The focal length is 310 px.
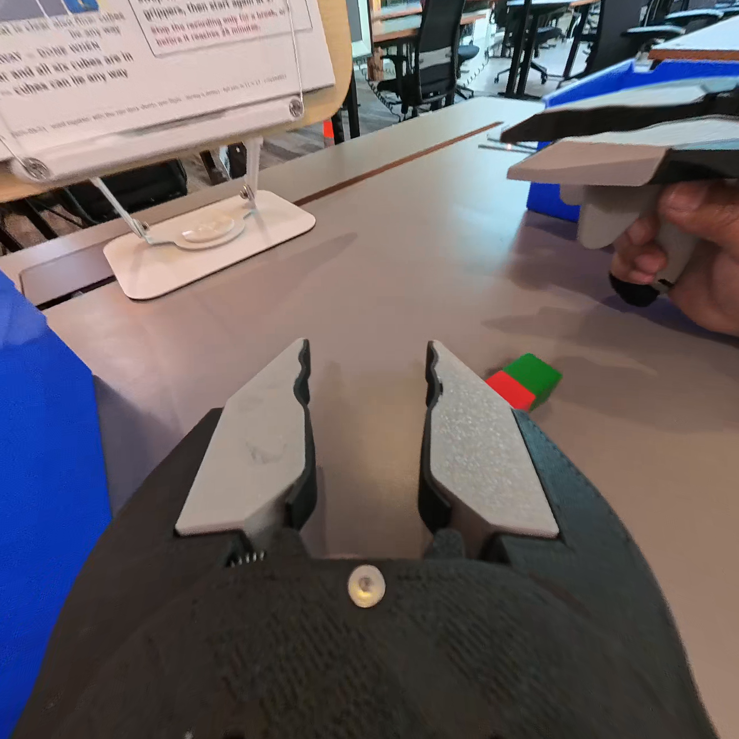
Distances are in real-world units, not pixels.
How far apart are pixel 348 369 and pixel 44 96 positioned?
261mm

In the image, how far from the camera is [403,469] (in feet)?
0.597

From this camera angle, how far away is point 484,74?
14.094 feet

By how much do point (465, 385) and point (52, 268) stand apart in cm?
49.9

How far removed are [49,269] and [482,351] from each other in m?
0.489

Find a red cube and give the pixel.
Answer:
[509,393]

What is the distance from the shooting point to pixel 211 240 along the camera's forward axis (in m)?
0.363

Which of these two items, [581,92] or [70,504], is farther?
[581,92]

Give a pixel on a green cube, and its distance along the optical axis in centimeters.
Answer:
[532, 375], 18.7 centimeters

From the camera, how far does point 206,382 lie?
236mm

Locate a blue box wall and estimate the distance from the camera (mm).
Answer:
(44, 440), 147 mm

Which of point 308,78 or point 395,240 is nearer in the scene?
point 308,78

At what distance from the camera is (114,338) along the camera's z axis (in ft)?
0.906

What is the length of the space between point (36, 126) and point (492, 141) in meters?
0.587

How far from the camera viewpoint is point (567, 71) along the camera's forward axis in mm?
3684

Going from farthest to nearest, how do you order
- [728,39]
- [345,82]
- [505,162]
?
1. [728,39]
2. [505,162]
3. [345,82]

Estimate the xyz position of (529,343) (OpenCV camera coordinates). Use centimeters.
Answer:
(12.2, -1.9, 23.6)

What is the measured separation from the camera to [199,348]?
26.1 centimetres

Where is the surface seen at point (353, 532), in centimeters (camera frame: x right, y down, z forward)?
(-0.8, 8.5, 16.2)

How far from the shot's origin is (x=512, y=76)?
10.951 ft
